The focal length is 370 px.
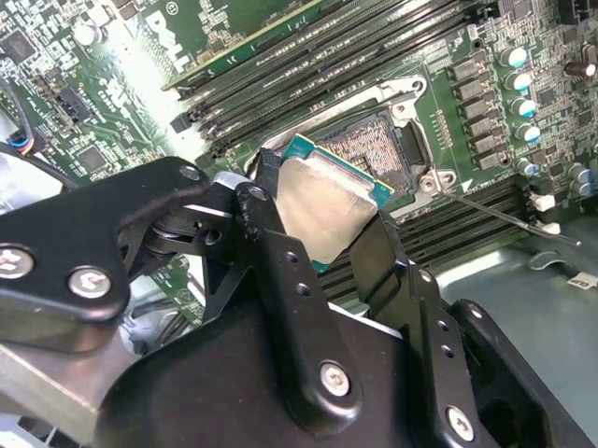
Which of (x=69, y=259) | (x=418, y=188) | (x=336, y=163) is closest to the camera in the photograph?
(x=69, y=259)

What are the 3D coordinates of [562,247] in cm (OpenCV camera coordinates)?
(15.5, 1.5, 21.5)

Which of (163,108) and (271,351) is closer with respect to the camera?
(271,351)

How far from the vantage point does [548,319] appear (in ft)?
0.613

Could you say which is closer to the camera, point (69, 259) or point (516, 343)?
point (69, 259)

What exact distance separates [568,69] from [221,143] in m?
0.176

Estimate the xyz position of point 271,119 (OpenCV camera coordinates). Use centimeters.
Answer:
(-1.3, -5.2, 18.8)

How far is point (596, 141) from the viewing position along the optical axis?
200mm

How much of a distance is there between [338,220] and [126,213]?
8.7 cm

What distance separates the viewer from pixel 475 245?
230 millimetres

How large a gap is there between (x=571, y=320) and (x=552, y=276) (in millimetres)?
31

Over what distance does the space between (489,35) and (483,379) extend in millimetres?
156

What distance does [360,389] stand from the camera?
0.063 metres

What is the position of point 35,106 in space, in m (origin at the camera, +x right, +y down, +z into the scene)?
(-0.132, -0.058, 0.184)

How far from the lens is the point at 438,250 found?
9.07 inches

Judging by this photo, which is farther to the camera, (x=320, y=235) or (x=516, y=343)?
(x=516, y=343)

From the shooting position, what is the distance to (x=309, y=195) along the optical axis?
14.1 cm

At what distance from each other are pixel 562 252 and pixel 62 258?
0.245 meters

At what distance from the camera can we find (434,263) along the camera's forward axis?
0.235m

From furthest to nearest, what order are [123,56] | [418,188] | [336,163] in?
1. [418,188]
2. [123,56]
3. [336,163]

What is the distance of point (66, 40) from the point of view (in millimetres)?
170

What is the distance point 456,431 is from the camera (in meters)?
0.064

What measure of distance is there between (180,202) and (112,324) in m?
0.042
